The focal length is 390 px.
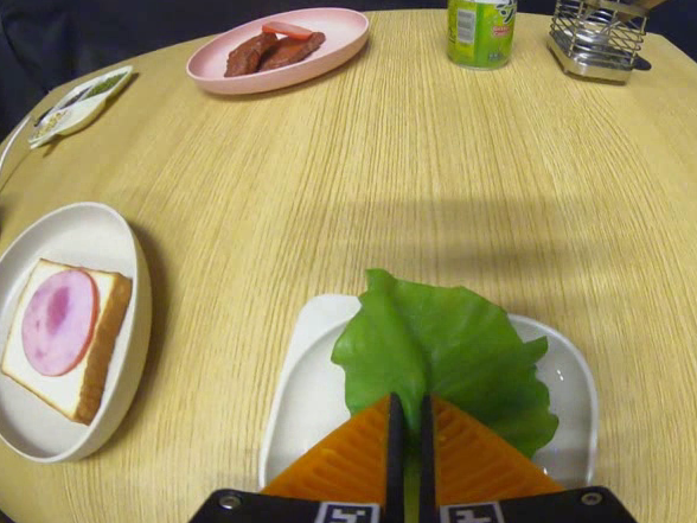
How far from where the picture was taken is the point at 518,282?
0.194 meters

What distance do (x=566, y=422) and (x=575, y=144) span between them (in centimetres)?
22.5

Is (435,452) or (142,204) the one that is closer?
(435,452)

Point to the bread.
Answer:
(68, 339)

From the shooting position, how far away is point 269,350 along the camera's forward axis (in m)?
0.200

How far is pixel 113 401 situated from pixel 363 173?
22.6 centimetres

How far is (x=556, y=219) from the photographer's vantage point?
0.692 ft

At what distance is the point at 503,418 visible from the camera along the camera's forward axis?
0.137m

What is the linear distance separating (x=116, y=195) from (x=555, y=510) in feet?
1.234

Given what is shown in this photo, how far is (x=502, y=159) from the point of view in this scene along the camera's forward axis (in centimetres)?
24.6

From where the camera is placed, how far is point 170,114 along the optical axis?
1.206 ft

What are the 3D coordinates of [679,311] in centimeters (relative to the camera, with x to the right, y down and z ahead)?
(18.4, 3.6, 16.0)

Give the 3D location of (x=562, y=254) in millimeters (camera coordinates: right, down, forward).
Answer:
(121, -4, 197)

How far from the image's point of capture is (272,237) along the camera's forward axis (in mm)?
242

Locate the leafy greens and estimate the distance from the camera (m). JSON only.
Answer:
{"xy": [441, 355], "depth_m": 0.152}

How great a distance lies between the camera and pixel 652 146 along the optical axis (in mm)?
230

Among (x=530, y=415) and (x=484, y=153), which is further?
(x=484, y=153)

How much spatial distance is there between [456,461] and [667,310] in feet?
0.544

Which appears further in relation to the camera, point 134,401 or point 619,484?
point 134,401
